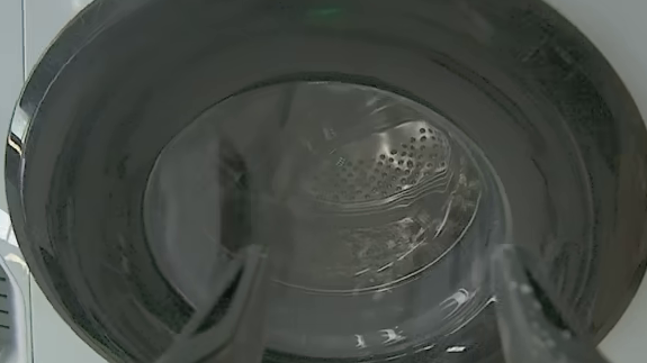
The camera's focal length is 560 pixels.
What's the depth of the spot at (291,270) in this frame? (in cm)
54.7 centimeters
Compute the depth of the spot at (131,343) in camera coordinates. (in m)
0.517 meters
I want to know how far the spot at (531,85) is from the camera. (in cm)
34.4 centimeters
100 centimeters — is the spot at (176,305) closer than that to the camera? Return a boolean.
true
